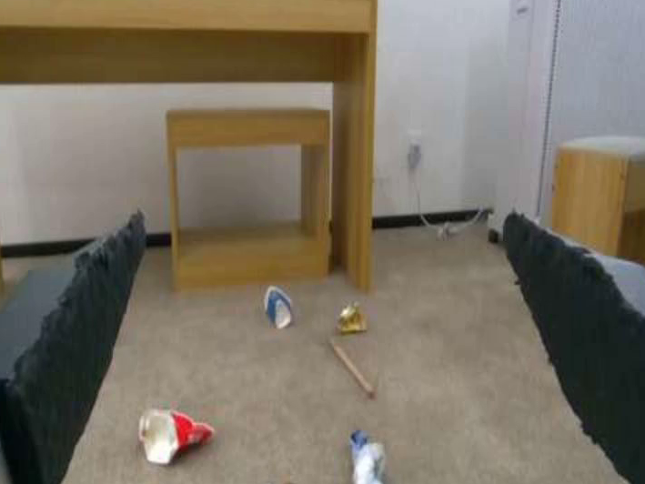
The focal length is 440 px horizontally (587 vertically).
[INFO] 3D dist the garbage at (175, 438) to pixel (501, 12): 2.18 m
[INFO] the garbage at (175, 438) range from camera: 0.83 m
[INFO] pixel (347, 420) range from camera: 0.98 m
